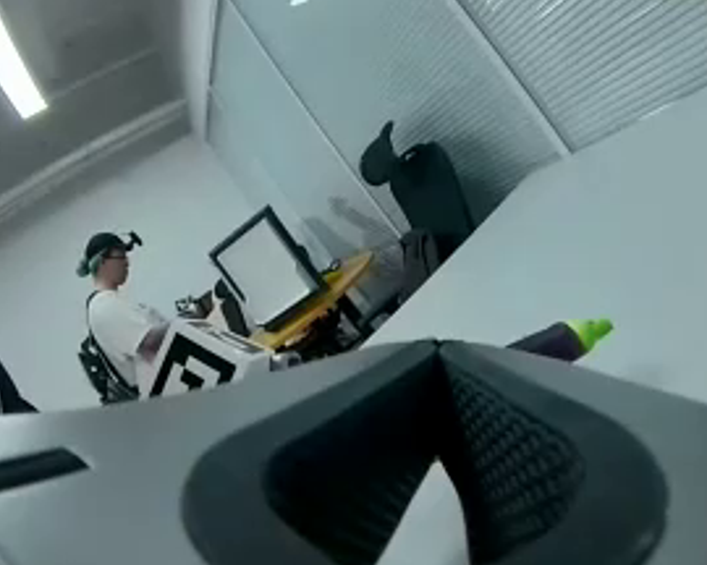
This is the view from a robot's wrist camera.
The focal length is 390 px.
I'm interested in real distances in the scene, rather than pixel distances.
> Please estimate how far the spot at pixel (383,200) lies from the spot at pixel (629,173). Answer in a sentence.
Taking depth into account, the spot at pixel (383,200) and the spot at pixel (629,173) are 1.53 metres apart.
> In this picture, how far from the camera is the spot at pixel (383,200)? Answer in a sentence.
The photo places the spot at pixel (383,200) at a depth of 2.03 metres.
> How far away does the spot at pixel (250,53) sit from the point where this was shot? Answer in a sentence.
The spot at pixel (250,53) appears at a camera distance of 2.15 metres.
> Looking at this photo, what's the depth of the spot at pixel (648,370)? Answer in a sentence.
Looking through the camera, the spot at pixel (648,370) is about 0.28 metres away.
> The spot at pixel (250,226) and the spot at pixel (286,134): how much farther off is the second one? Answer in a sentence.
The front-to-back separation from the spot at pixel (250,226) back to the spot at pixel (286,134) is 0.49 metres.
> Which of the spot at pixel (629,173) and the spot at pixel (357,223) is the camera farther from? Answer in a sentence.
Between the spot at pixel (629,173) and the spot at pixel (357,223), the object deeper in the scene is the spot at pixel (357,223).
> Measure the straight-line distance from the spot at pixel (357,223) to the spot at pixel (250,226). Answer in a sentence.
The 3D distance between the spot at pixel (357,223) and the spot at pixel (250,226) comes to 0.75 metres.
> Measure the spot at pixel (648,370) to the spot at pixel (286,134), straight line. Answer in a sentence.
The 3D distance between the spot at pixel (648,370) and the spot at pixel (286,134) comes to 2.48 metres.
